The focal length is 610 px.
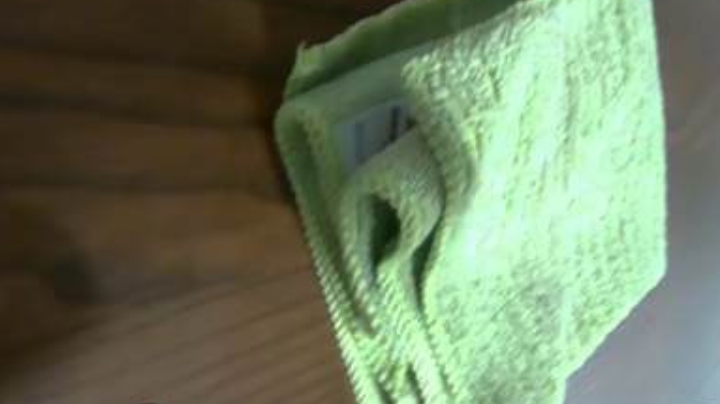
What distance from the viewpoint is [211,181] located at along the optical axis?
0.135 metres

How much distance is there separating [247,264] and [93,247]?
3.4 cm

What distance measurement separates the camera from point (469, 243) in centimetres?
15.1

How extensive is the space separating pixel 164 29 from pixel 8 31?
2.8cm

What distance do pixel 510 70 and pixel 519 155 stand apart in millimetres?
25

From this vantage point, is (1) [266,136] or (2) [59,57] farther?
(1) [266,136]

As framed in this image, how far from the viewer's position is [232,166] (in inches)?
5.44

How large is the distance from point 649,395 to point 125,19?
32.2cm

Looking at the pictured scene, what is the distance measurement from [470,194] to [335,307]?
51mm

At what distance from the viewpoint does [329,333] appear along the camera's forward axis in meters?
0.159

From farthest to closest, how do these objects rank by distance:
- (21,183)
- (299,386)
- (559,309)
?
1. (559,309)
2. (299,386)
3. (21,183)

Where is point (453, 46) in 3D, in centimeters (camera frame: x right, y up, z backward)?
(2.0, 3.2, -12.6)

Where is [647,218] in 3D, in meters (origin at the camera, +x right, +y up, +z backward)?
(0.108, -0.006, -0.219)

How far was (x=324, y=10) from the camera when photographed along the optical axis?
156 millimetres

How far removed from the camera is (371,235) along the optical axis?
133 mm

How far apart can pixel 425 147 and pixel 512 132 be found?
0.026 meters

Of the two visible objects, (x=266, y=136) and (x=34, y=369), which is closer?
(x=34, y=369)

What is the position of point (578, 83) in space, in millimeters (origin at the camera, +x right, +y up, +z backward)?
(60, 32, -163)

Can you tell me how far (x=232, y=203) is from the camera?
13.8cm

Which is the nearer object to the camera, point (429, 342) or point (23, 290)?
point (23, 290)

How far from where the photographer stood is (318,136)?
13.5cm

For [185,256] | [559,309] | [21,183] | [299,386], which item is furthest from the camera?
[559,309]

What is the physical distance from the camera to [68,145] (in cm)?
11.5
